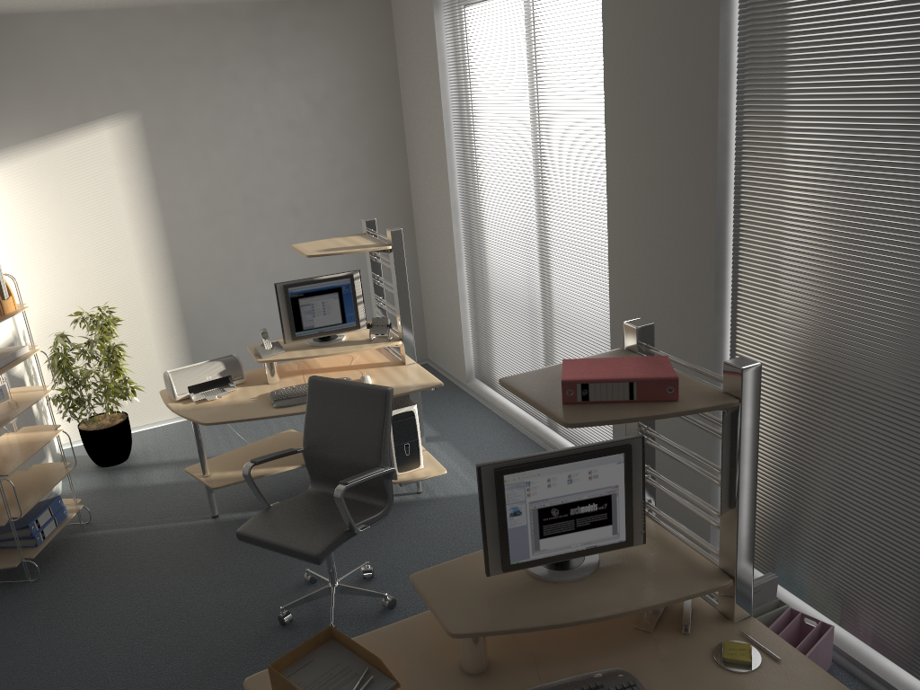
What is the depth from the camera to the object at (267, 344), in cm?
478.2
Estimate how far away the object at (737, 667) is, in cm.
229.1
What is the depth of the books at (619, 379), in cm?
234.5
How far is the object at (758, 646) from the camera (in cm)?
232.7
